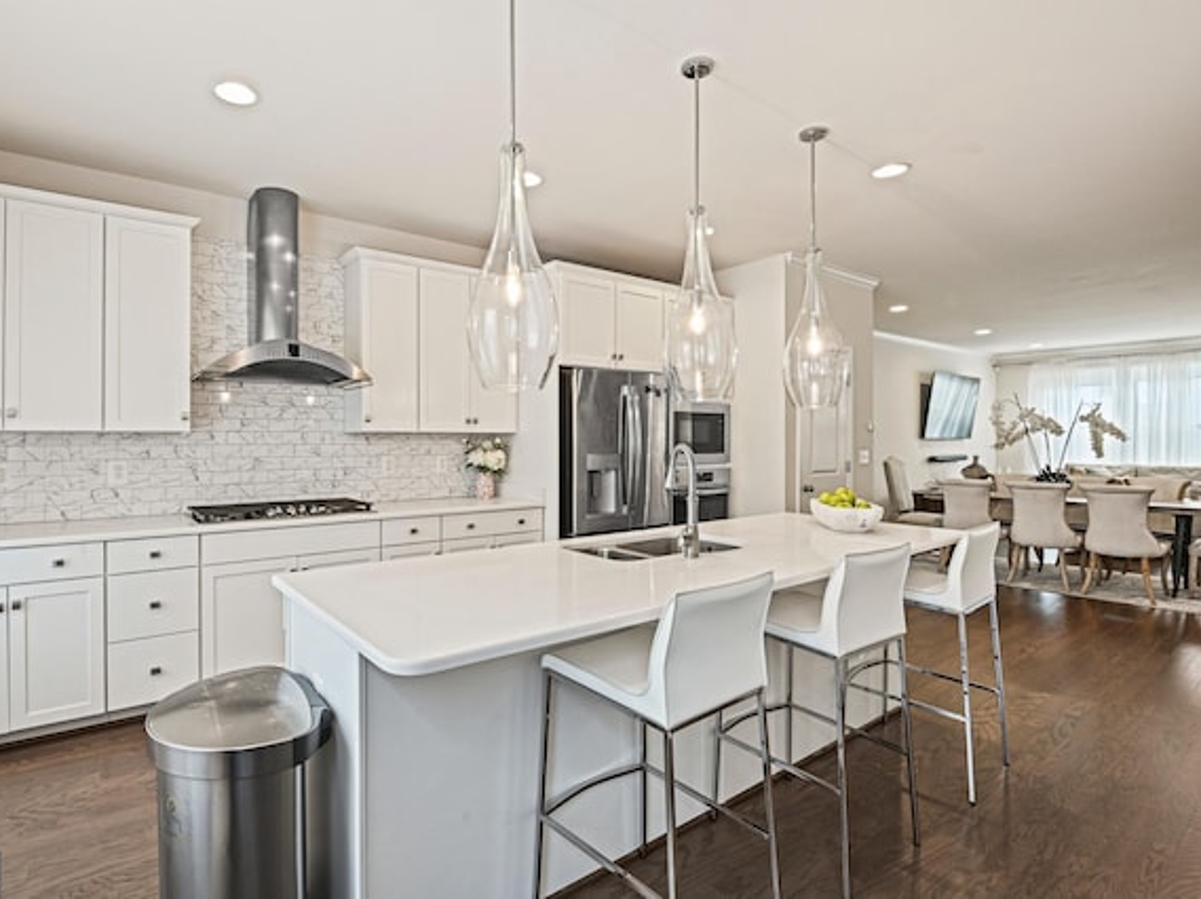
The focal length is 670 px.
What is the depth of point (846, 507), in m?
3.00
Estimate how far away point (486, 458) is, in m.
4.38
